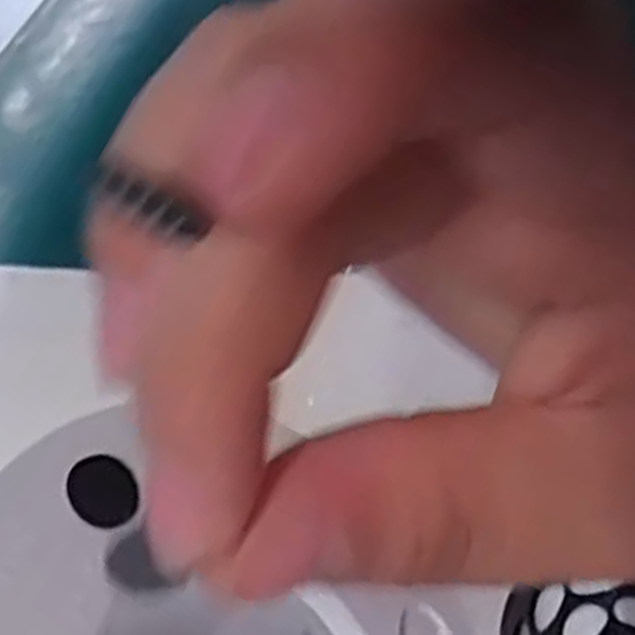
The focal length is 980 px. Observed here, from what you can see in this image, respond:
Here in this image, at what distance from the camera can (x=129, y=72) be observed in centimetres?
47.6

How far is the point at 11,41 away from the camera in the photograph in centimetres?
55.0

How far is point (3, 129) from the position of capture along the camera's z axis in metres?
0.467

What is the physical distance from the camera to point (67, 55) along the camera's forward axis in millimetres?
517

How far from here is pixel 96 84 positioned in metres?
0.478

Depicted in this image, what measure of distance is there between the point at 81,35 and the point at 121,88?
3.41 inches

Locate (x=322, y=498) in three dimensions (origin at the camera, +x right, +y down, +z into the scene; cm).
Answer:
(0.1, 1.9, 10.7)

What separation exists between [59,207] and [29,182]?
18mm

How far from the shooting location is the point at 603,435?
117mm

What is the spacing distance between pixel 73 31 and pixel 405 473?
48.7cm

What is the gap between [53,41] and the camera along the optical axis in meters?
0.535

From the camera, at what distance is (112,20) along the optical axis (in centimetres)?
53.3

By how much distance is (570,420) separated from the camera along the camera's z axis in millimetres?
118

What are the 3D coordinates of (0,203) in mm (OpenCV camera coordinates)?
(-140, -51, 433)

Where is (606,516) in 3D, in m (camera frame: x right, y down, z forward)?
(0.033, 0.022, 0.116)
